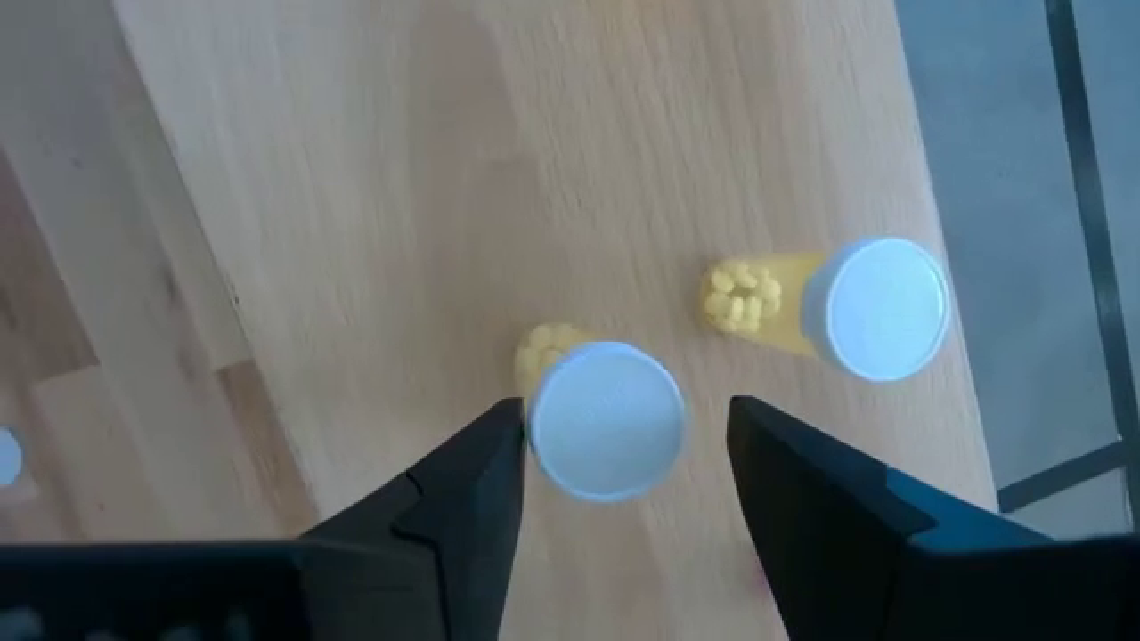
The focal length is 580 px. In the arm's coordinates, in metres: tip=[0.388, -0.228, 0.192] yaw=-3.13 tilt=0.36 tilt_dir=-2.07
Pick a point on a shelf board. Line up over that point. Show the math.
Shelf board: pixel (357, 212)
Spot straight below the gripper: (636, 419)
Offset right in the image ≈ -0.058 m
Offset up in the image ≈ 0.044 m
Image right, in the arm's axes = (cos(yaw), sin(yaw)) = (cos(-3.13), sin(-3.13)) = (-1.000, -0.012)
Image up, in the arm's axes = (-sin(yaw), cos(yaw)) = (0.012, -1.000)
Move = offset right · image right + offset up · image up = -0.058 · (-1.000, -0.012) + 0.044 · (0.012, -1.000) = (0.059, -0.043) m
New position = tip + move = (0.388, -0.228) + (0.059, -0.043) = (0.447, -0.271) m
Distance to move = √(0.059² + (-0.043)²) = 0.073 m
Already lined up (within 0.02 m)? 0.073 ≥ 0.02, so no
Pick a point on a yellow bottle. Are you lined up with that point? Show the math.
Yellow bottle: pixel (606, 422)
Spot straight below the gripper: (636, 419)
Offset right in the image ≈ -0.009 m
Offset up in the image ≈ 0.002 m
Image right, in the arm's axes = (cos(yaw), sin(yaw)) = (cos(-3.13), sin(-3.13)) = (-1.000, -0.012)
Image up, in the arm's axes = (-sin(yaw), cos(yaw)) = (0.012, -1.000)
Move = offset right · image right + offset up · image up = -0.009 · (-1.000, -0.012) + 0.002 · (0.012, -1.000) = (0.009, -0.002) m
New position = tip + move = (0.388, -0.228) + (0.009, -0.002) = (0.397, -0.230) m
Distance to move = √(0.009² + (-0.002)²) = 0.009 m
Lined up (within 0.02 m)? 0.009 < 0.02, so yes
